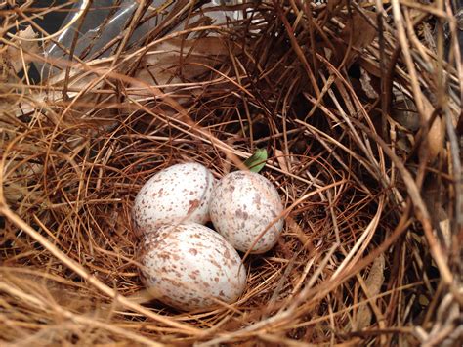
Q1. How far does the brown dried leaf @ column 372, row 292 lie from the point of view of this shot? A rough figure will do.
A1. The depth is 12 cm.

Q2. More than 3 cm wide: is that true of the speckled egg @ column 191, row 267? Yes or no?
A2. No

